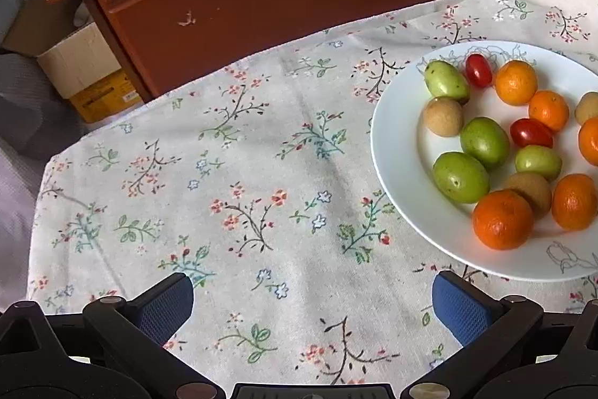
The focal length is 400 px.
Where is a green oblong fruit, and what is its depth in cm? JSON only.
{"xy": [462, 179], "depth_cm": 20.9}
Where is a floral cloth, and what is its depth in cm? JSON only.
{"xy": [240, 181], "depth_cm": 27.5}
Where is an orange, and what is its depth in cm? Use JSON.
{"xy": [504, 220], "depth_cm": 18.0}
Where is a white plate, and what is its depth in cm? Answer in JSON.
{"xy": [406, 151], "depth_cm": 24.7}
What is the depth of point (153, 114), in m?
0.33
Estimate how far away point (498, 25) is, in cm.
31.7
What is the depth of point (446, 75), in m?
0.25
